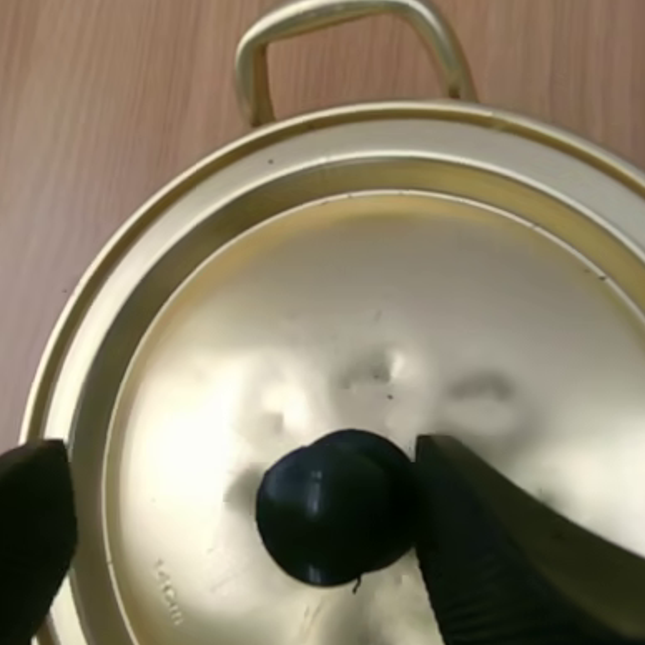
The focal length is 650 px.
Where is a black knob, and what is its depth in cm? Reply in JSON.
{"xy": [338, 501], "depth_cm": 10.7}
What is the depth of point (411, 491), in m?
0.114
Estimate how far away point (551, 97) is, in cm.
19.1
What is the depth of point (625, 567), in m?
0.069
